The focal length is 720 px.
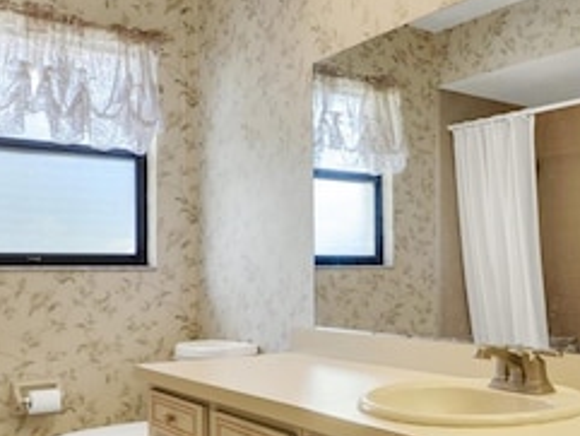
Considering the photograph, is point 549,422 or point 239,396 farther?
point 239,396

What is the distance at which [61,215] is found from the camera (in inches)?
133

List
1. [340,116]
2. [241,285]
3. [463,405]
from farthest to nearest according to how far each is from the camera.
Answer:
[241,285] > [340,116] > [463,405]

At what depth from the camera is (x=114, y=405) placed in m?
3.30

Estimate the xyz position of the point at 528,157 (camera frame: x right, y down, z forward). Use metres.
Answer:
(0.58, -0.15, 1.71)

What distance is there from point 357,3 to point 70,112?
1.40 m

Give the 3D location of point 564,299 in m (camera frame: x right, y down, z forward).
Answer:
(0.63, 0.19, 1.57)

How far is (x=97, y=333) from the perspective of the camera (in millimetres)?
3302

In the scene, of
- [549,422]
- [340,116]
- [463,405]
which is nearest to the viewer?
[549,422]

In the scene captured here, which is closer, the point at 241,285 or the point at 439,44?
the point at 439,44

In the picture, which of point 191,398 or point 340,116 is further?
point 340,116

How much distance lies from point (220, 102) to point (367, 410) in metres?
2.21

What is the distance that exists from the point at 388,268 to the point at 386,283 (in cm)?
5

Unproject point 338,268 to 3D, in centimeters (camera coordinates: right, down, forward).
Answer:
(17, 17, 244)

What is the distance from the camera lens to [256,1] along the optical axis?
308 cm

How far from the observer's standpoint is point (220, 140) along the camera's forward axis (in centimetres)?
333

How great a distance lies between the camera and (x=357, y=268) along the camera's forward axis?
235 centimetres

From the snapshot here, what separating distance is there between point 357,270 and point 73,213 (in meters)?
1.54

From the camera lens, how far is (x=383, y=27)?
227 centimetres

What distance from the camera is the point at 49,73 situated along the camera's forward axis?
3227 millimetres

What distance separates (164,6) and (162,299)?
1.32m

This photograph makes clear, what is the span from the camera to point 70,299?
328 centimetres

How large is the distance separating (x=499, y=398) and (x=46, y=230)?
2373 millimetres
